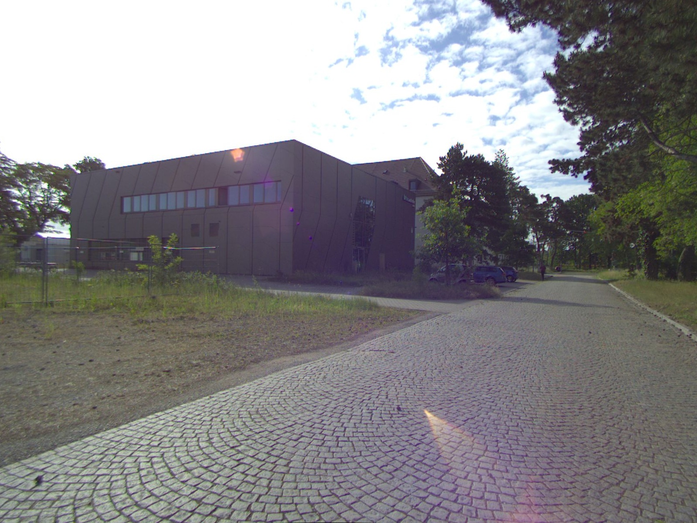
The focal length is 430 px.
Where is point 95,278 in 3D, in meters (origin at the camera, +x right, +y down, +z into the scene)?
(-12.73, 0.81, 21.03)

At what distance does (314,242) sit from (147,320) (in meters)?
25.6

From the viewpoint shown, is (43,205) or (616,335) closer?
(616,335)

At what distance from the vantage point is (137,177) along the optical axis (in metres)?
40.3

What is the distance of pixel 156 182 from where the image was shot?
39226 millimetres

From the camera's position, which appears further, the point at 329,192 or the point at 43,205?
the point at 43,205

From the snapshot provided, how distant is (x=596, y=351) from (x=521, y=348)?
4.16 feet

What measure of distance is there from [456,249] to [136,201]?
33.1 meters

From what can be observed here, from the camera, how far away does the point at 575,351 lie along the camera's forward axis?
7496 mm

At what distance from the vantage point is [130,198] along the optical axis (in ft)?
135

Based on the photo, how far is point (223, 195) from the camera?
4006cm

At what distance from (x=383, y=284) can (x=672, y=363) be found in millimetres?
13303

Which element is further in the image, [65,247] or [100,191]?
[65,247]

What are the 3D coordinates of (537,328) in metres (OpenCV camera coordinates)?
(4.41, 1.50, 10.20)

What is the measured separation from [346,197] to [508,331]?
31.1m

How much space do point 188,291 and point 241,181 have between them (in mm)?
21418

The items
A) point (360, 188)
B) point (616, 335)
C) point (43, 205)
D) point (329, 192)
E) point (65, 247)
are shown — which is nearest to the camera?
point (616, 335)

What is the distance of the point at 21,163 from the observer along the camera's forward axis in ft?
252

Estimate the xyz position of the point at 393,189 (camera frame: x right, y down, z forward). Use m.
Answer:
(5.19, -7.98, 50.09)

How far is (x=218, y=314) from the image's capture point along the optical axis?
35.6 feet

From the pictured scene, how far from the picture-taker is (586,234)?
1775 inches

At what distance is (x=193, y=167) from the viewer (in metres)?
37.0

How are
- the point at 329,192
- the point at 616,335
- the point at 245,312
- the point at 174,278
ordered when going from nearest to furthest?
the point at 616,335, the point at 245,312, the point at 174,278, the point at 329,192
